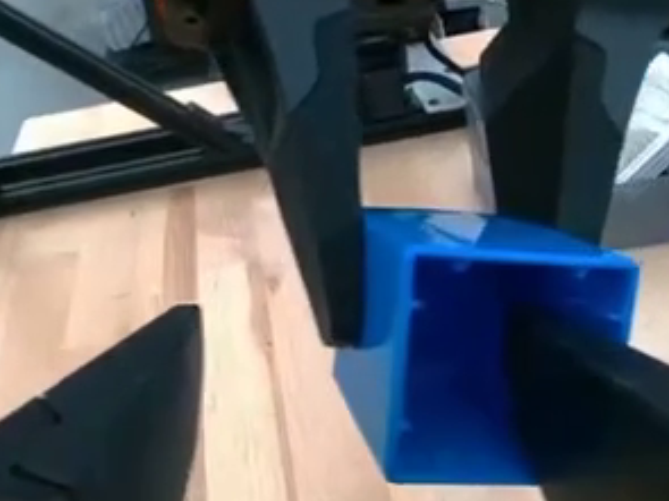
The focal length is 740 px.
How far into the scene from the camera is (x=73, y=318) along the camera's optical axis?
1.671ft

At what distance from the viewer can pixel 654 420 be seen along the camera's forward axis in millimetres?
72

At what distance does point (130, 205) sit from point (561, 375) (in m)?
0.563

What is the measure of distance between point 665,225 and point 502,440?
434 millimetres

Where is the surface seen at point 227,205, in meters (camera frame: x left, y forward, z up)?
(0.088, 0.597, 0.038)

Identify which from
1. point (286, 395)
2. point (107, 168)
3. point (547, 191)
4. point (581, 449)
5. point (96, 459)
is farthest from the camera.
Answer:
point (107, 168)

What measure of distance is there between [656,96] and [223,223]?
331 millimetres

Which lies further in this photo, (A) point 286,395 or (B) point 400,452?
(A) point 286,395

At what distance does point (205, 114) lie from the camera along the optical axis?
1.992 ft

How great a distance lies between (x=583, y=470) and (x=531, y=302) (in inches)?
0.98

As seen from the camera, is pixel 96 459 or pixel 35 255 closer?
pixel 96 459

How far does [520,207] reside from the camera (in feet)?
0.453

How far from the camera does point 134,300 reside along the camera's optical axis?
51.7 cm

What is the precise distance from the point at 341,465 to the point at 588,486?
1.057ft

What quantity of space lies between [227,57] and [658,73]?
1.541 feet

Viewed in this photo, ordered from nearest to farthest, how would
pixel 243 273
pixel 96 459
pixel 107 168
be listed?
1. pixel 96 459
2. pixel 243 273
3. pixel 107 168

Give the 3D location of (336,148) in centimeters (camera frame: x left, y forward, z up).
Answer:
(0.0, 11.7, 1.6)

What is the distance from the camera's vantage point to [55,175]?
0.634 m

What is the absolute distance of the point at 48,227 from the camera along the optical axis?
1.968 feet

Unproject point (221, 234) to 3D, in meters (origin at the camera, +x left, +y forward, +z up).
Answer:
(0.089, 0.567, 0.013)

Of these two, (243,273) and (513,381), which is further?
(243,273)

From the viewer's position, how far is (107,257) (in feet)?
1.835

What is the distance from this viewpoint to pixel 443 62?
66.3 centimetres
